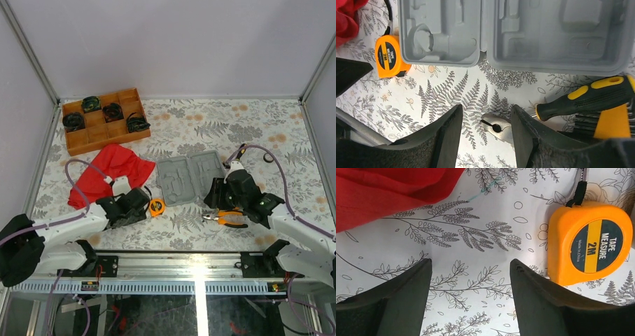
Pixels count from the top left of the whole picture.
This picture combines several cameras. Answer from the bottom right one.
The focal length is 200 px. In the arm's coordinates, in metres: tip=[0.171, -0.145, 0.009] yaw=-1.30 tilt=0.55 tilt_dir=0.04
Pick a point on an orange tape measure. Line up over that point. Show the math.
Orange tape measure: pixel (589, 245)
Going straight down, the gripper lands at: (468, 260)
Offset right in the picture ~ 0.082 m
Offset up in the picture ~ 0.017 m
Picture right, in the arm's axes = (cos(yaw), sin(yaw)) = (cos(-1.30), sin(-1.30)) = (0.267, -0.964)
Picture up, in the arm's axes = (-sin(yaw), cos(yaw)) = (0.964, 0.267)
Move = offset right * picture right + offset up * picture up = 0.082 * (0.267, -0.964) + 0.017 * (0.964, 0.267) = (0.038, -0.075) m
New position = tip + move = (0.171, -0.145) + (0.038, -0.075) = (0.209, -0.220) m
Distance to move = sqrt(0.038**2 + (-0.075)**2) = 0.084 m
Lined up before moving (within 0.02 m)? 0.084 >= 0.02, so no
